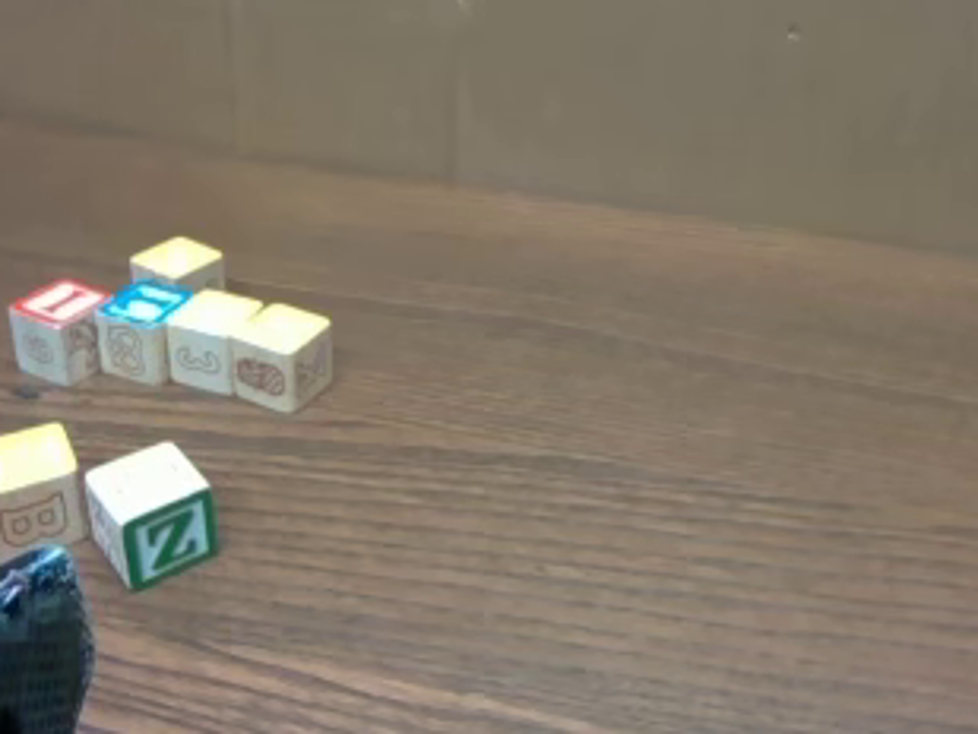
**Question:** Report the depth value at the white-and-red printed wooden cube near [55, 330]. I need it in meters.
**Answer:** Measured from the camera, the white-and-red printed wooden cube near [55, 330] is 0.415 meters away.

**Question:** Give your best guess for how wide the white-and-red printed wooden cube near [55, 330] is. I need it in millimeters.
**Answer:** The real width of the white-and-red printed wooden cube near [55, 330] is roughly 33 millimeters.

